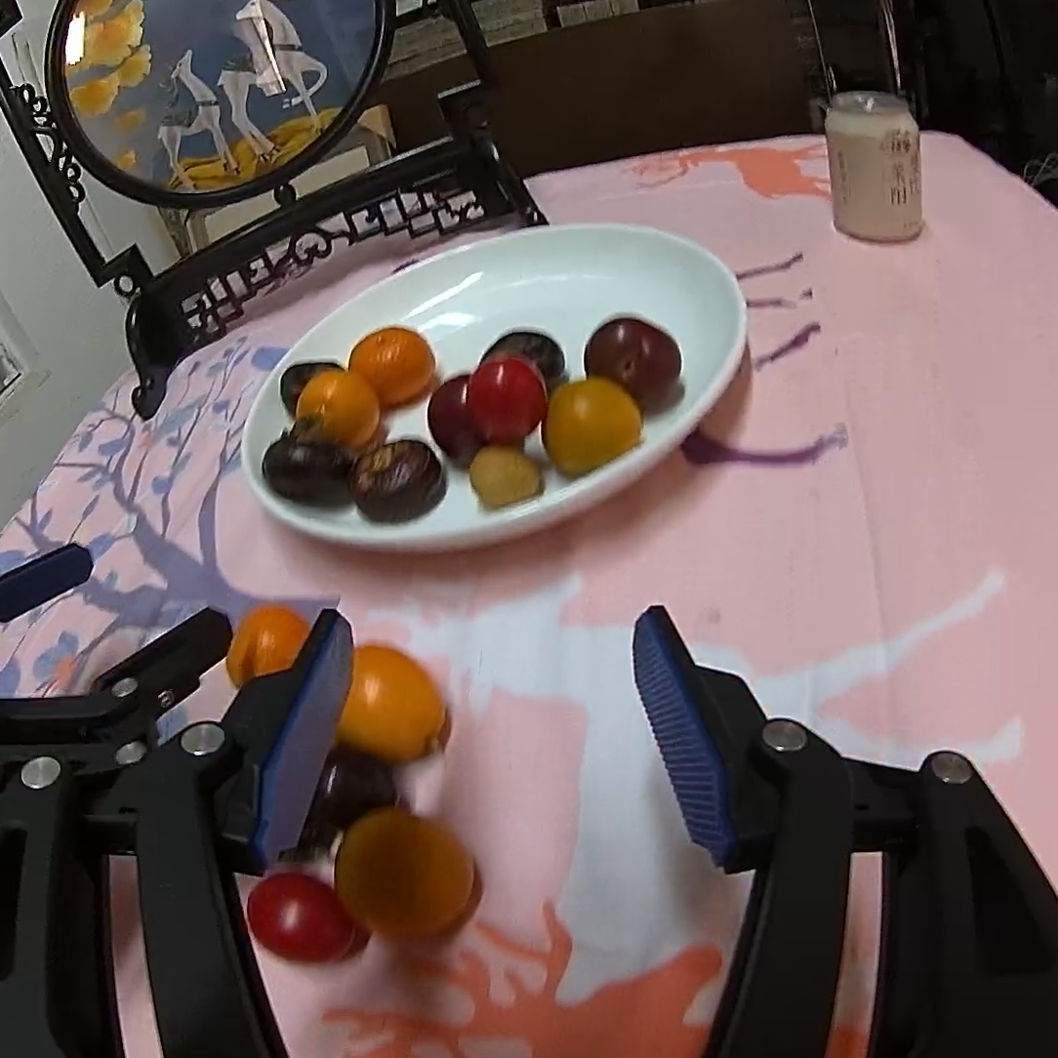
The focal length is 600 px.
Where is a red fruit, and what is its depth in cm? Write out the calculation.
Location: (508, 397)
Edge pixels: (506, 355), (506, 444)
Span in the image = 444 − 355 = 89 px
Physical span ≈ 3.2 cm
Distance = focal length × physical span ÷ span in the image = 600 × 3.2 ÷ 89 = 21.6 cm
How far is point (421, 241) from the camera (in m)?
0.52
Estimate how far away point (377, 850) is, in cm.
12.5
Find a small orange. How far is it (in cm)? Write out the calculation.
Location: (335, 397)
Edge pixels: (307, 384), (379, 426)
Span in the image = √((379 − 307)² + (426 − 384)²) = 83 px
Physical span ≈ 4.0 cm
Distance = focal length × physical span ÷ span in the image = 600 × 4.0 ÷ 83 = 28.9 cm
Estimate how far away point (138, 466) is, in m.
0.40
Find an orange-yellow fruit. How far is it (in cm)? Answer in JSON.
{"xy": [399, 873], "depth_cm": 12.0}
